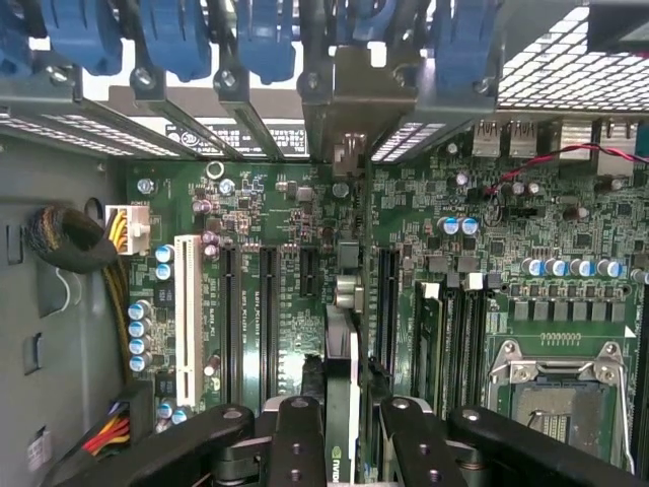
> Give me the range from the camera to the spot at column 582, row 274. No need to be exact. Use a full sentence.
The depth of the spot at column 582, row 274 is 21 cm.
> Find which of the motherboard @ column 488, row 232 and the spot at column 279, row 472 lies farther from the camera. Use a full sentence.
Measured from the camera, the farther of the motherboard @ column 488, row 232 and the spot at column 279, row 472 is the motherboard @ column 488, row 232.
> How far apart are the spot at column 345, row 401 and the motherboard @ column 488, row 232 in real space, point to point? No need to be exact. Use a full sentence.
The straight-line distance between the spot at column 345, row 401 and the motherboard @ column 488, row 232 is 13 cm.
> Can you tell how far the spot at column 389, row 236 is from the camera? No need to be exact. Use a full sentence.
The spot at column 389, row 236 appears at a camera distance of 21 cm.
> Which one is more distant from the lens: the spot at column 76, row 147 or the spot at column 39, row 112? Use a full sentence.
Between the spot at column 39, row 112 and the spot at column 76, row 147, the one that lies farther from the camera is the spot at column 76, row 147.
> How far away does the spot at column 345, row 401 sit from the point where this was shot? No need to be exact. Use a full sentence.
The spot at column 345, row 401 appears at a camera distance of 13 cm.
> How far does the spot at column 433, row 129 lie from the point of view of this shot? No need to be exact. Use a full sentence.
In camera coordinates, the spot at column 433, row 129 has a depth of 12 cm.
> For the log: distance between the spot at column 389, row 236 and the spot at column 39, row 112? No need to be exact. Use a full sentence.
In the real scene, the spot at column 389, row 236 and the spot at column 39, row 112 are separated by 15 cm, point to point.
